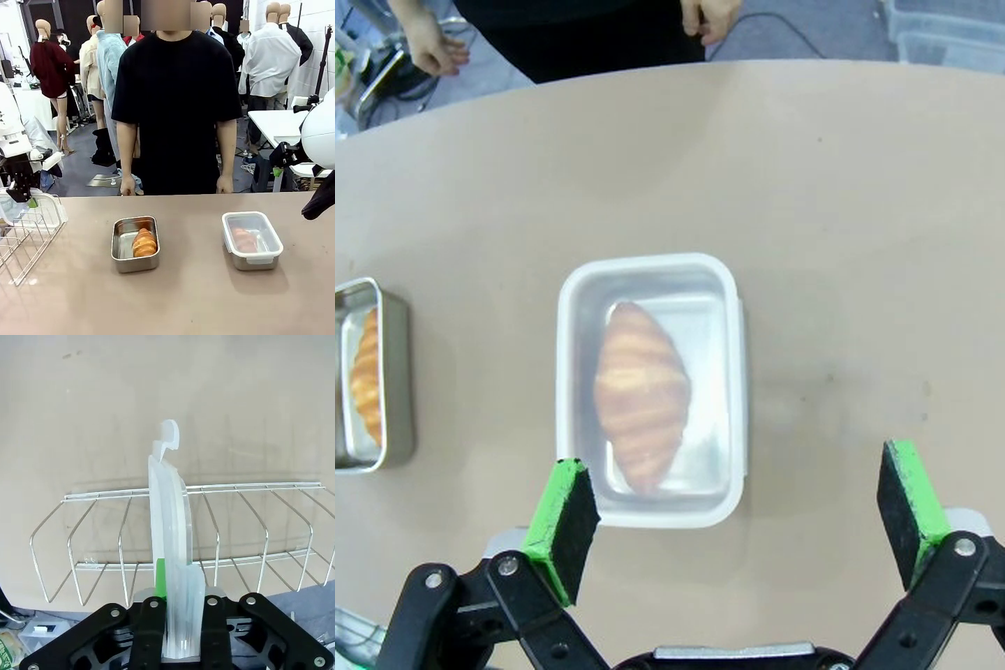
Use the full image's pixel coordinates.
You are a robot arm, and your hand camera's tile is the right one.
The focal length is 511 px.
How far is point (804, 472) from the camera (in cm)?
38.2
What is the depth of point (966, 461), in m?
0.367
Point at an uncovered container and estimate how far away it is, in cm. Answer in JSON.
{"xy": [361, 374], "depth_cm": 39.2}
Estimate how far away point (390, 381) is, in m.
0.395
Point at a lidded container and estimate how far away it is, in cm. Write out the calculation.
Pixel: (652, 391)
Endpoints: (650, 257), (650, 526)
Size in pixels = 526 − 257 = 269 px
Physical size ≈ 19.4 cm
Depth = focal length × physical size / size in pixels = 511 × 19.4 / 269 = 36.9 cm
